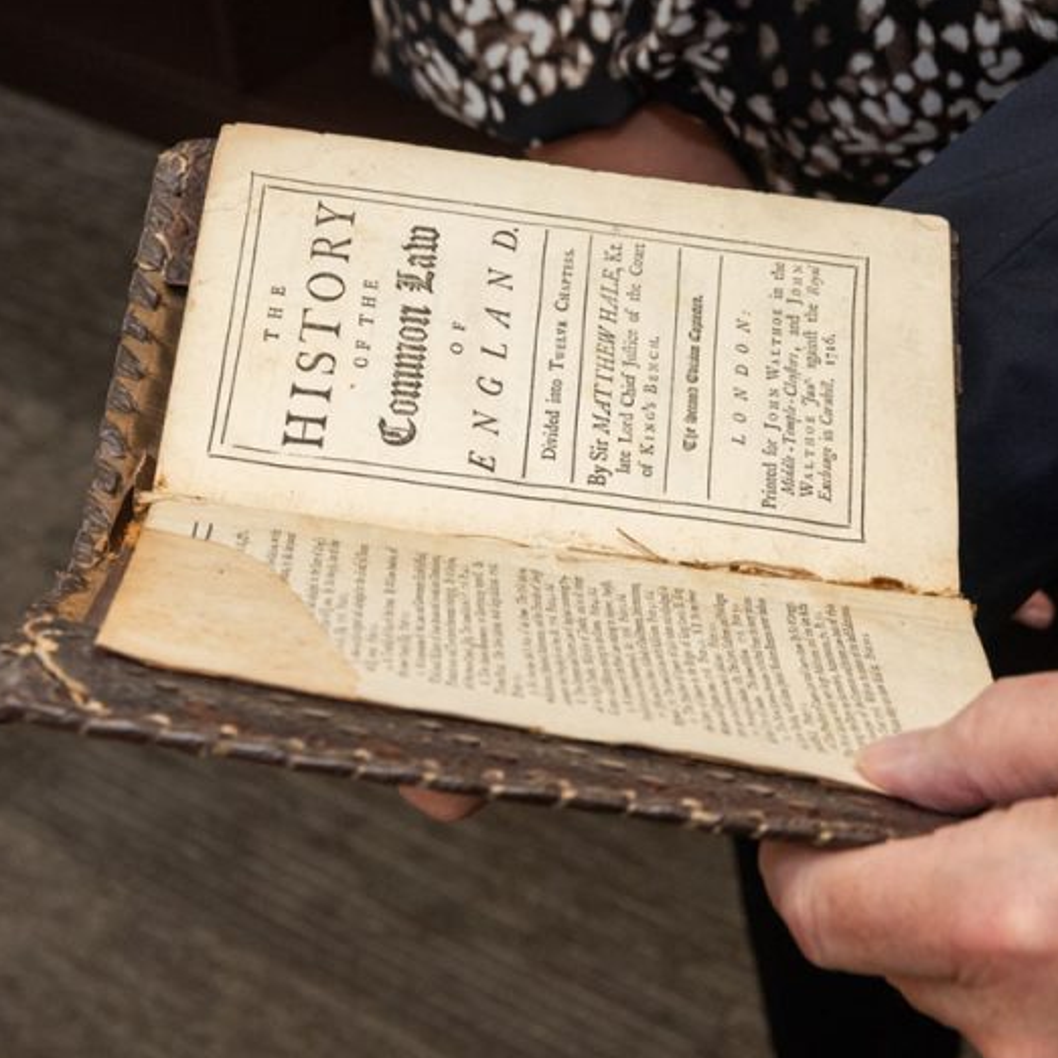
[request] Longest visible extent of the worn leather book cover near 311,722?
Options: 5 cm | 18 cm | 10 cm
[reply] 18 cm
[request] Wider than 28 cm? I mean the worn leather book cover near 311,722.
Options: No | Yes
[reply] No
[request] The aged book page near 546,639, length end to end?
Options: 19 cm | 67 cm | 127 cm | 35 cm
[reply] 19 cm
[request] distance from camera to the aged book page near 546,639?
Options: 188 cm | 324 cm | 109 cm | 64 cm
[reply] 64 cm
[request] Can I get the width of the open antique book near 517,483?
Options: 9 cm | 4 cm | 19 cm
[reply] 19 cm
[request] Tell me how far into the scene the worn leather book cover near 311,722 sits, measured from the camera.
Options: 175 cm | 59 cm | 102 cm | 301 cm
[reply] 59 cm
